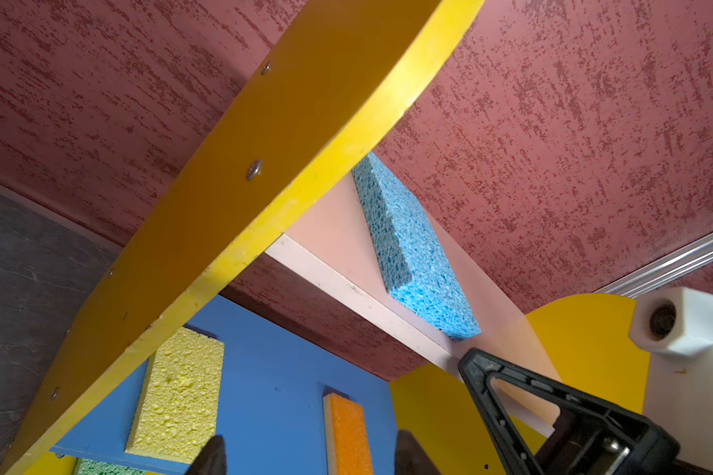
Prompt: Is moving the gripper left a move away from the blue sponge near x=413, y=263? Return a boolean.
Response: true

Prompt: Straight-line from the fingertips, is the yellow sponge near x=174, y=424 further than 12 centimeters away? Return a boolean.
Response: true

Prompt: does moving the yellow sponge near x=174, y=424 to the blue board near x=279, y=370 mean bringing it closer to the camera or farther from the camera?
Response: farther

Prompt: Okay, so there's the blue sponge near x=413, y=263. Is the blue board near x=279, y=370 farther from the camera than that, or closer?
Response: farther

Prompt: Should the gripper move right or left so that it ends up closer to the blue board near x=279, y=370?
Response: left

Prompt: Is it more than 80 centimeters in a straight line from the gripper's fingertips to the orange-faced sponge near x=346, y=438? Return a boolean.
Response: false

